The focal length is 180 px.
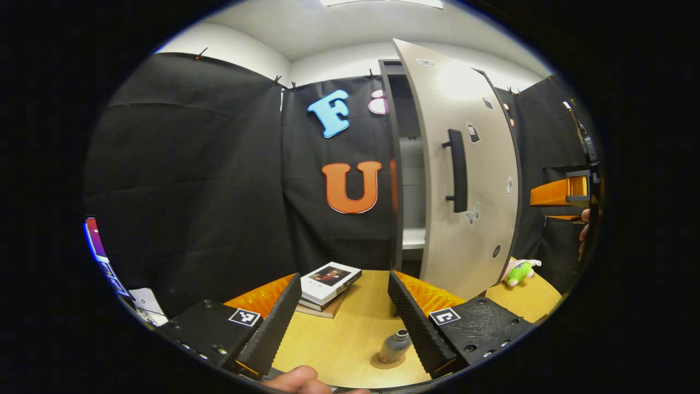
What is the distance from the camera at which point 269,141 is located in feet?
2.754

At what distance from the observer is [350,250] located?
2.911ft

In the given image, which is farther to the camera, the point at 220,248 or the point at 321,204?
the point at 321,204

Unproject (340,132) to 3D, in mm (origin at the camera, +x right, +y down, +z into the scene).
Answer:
(-32, -416, 888)

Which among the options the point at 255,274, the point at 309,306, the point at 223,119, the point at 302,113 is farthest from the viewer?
the point at 302,113

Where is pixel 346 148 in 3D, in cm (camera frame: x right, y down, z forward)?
(-0.2, -30.8, 88.4)

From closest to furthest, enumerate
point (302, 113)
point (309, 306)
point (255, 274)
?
point (309, 306) < point (255, 274) < point (302, 113)

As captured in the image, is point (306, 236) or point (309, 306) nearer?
point (309, 306)

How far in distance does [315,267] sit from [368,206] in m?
0.512

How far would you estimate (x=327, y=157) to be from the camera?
90.4cm

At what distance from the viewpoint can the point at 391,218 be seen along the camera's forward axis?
2.751ft

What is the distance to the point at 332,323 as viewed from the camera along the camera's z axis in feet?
1.484

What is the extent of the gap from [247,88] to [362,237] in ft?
3.683

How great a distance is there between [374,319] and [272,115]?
3.924 ft

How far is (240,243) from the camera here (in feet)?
2.290

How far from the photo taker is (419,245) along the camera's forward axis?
39.9 centimetres

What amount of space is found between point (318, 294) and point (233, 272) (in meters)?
0.478

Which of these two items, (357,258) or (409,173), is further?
(357,258)

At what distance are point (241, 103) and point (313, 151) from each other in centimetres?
51.8

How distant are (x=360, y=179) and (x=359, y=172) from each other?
0.041m

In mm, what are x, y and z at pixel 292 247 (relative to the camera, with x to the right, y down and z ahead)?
(-320, 316, 959)

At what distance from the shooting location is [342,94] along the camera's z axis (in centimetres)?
86.6

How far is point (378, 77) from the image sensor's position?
0.818 meters
